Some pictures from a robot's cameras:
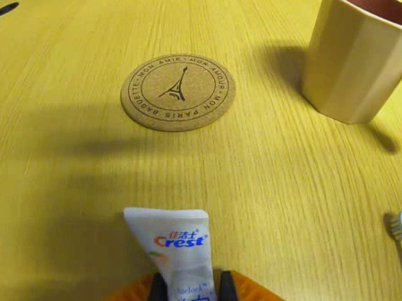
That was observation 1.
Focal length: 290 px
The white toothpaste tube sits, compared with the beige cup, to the left in the photo.
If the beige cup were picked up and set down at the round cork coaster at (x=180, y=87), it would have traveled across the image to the left.
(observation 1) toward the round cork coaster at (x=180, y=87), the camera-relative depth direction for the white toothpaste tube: farther
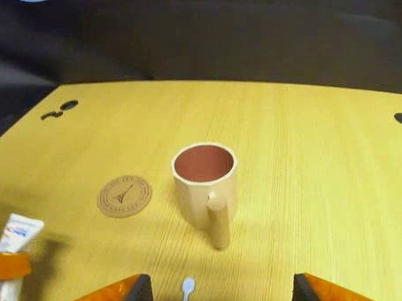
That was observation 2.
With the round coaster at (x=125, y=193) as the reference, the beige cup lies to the right in the picture.
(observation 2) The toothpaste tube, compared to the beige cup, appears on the left side in the image.
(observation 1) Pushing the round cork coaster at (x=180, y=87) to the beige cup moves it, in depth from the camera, closer
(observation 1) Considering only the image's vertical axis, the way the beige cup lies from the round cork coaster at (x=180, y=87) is up.
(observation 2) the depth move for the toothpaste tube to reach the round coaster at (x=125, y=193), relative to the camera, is farther
